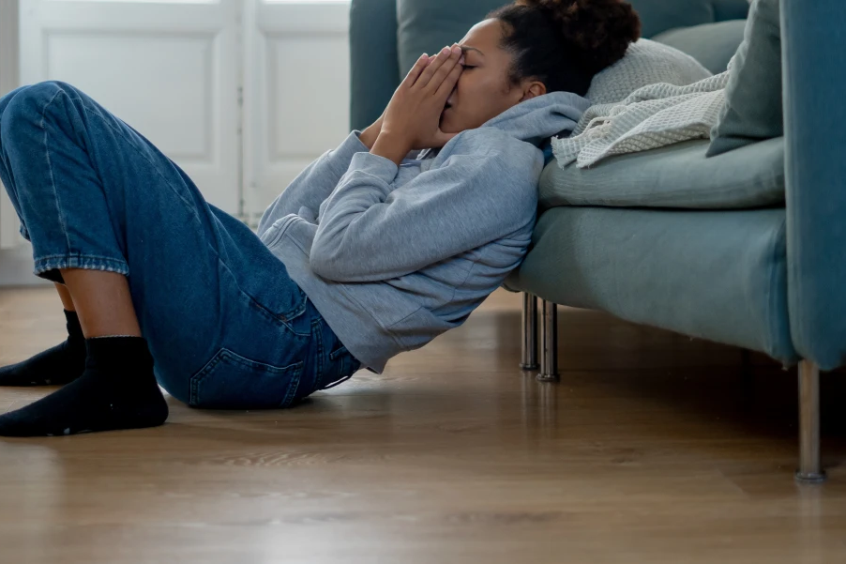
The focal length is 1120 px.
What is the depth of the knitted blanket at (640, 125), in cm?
143.0
